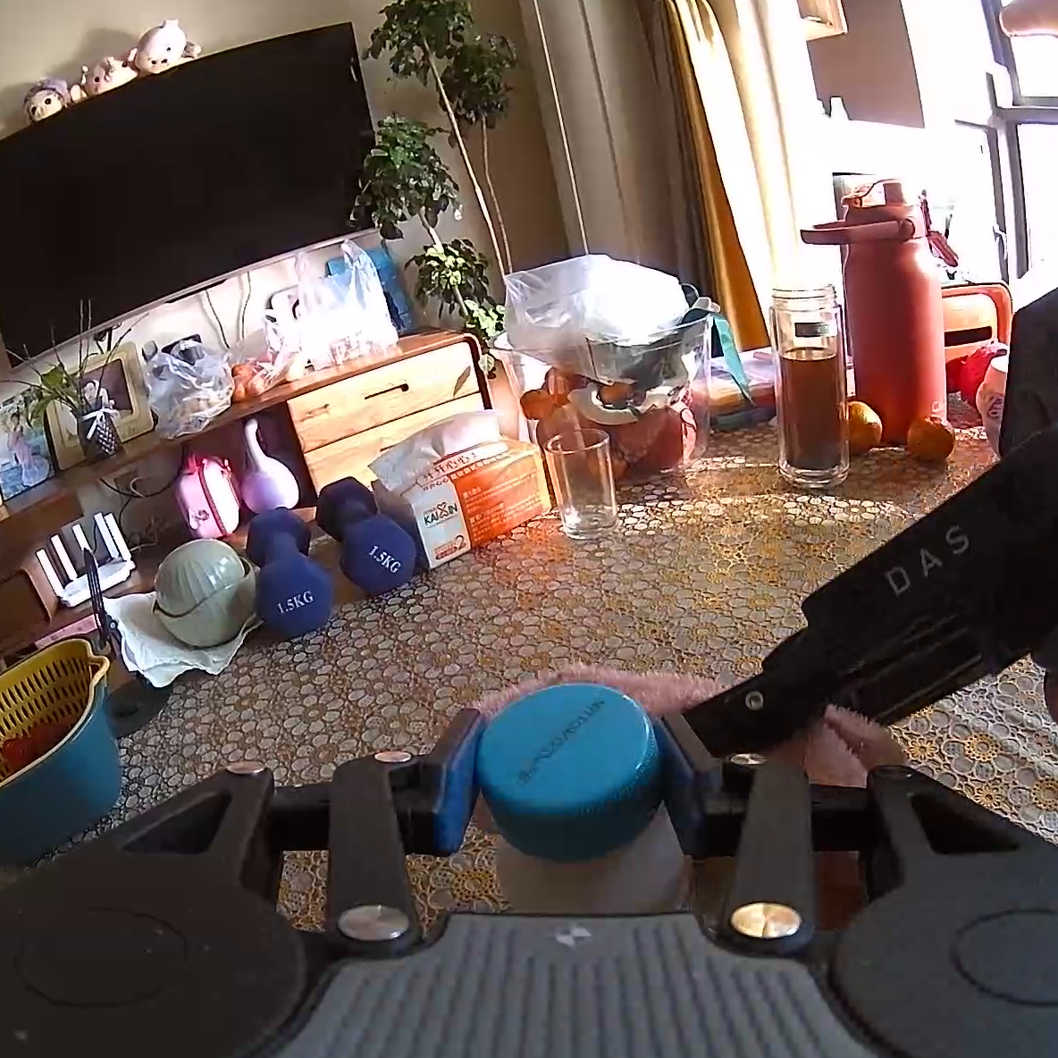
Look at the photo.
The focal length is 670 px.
which one's actually smaller, the blue lid or the tall jar?
a. the tall jar
b. the blue lid
b
Looking at this image, is the pink cloth seen at x=855, y=740 placed to the right or the left of the tissue box seen at x=471, y=499?
a. left
b. right
b
The pink cloth seen at x=855, y=740 is the target. Which way does the blue lid have to move in the image to reach it, right or left?
a. left
b. right
b
